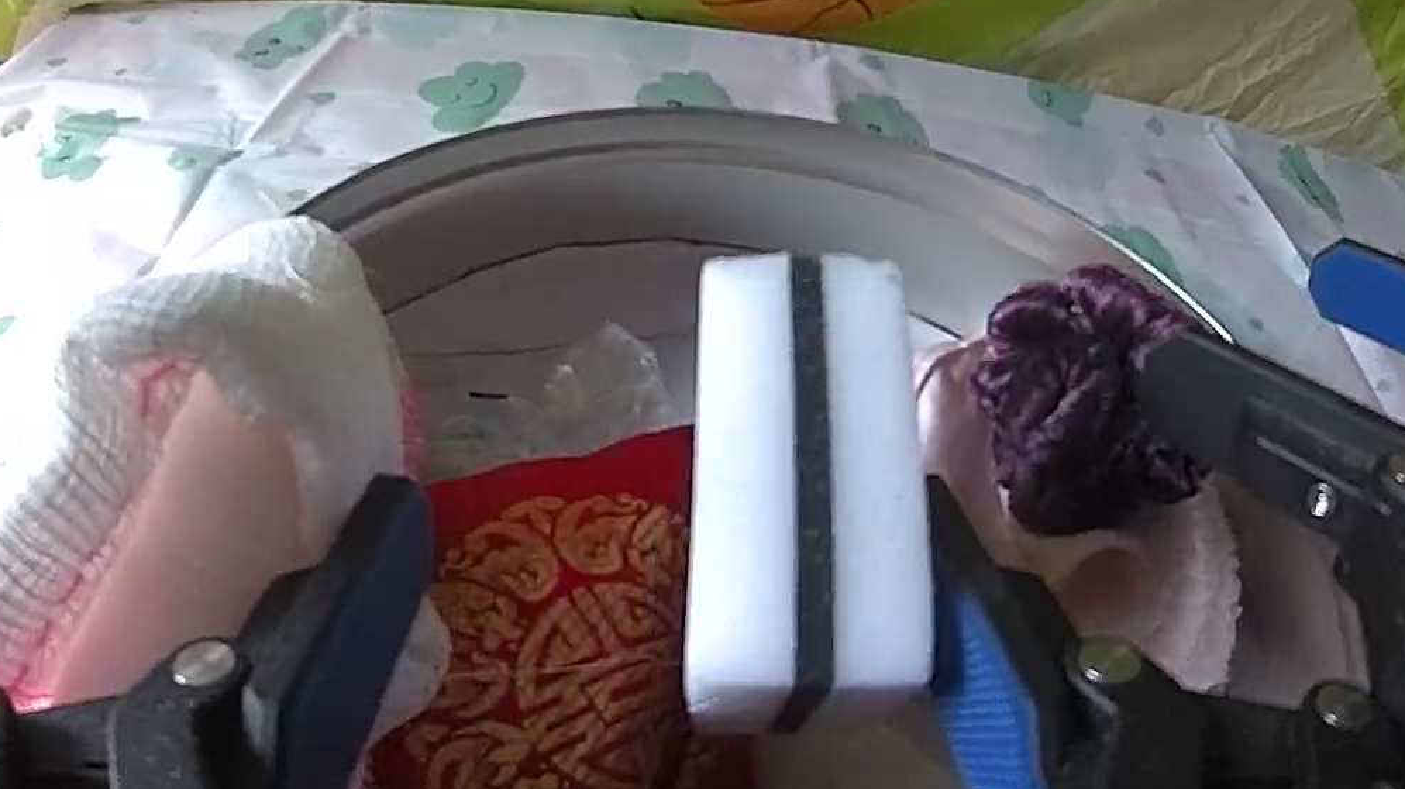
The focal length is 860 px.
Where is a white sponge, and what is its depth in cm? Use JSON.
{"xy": [808, 519], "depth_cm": 9.3}
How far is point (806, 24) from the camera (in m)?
0.43
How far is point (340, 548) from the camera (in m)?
0.09
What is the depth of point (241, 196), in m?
0.30
